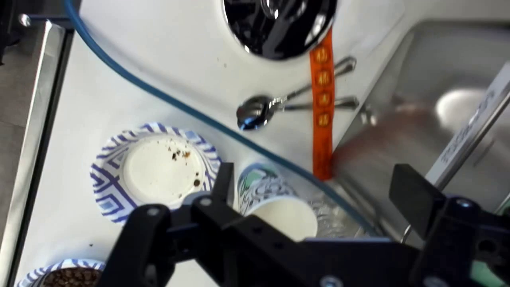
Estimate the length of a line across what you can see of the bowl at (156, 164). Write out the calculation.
Physical size ≈ 14.2 cm
Opposite edges: (92, 185), (216, 151)
Apparent size = √((216 − 92)² + (185 − 151)²) = 129 px
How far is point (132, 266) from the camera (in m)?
0.082
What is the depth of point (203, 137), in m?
0.372
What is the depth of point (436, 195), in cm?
12.5
